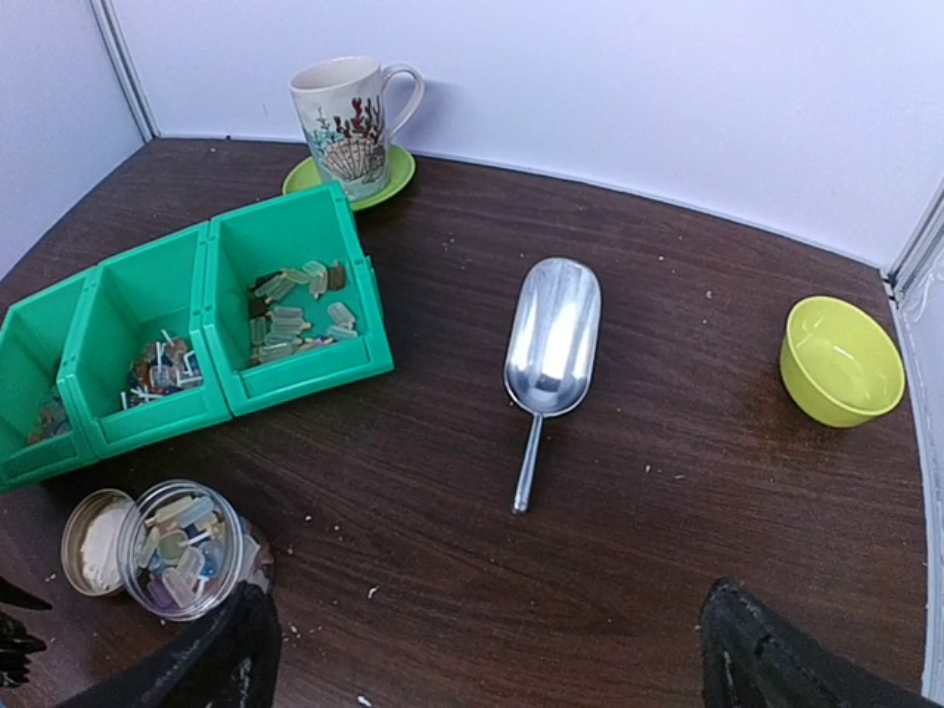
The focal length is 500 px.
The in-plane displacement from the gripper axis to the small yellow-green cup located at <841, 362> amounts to 30.4 cm right and 6.1 cm down.
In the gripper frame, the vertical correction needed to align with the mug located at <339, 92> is 14.1 cm up.
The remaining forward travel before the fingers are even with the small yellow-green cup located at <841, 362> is 25.3 cm.
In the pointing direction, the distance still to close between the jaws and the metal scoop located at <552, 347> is 23.9 cm.
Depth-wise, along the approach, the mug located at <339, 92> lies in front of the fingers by 40.0 cm.
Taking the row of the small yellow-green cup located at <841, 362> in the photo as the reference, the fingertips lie below it.
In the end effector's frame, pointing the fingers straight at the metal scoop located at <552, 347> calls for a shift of 4.5 cm right and 4.2 cm down.
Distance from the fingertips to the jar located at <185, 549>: 24.0 cm.
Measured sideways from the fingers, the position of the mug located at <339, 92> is 13.0 cm left.
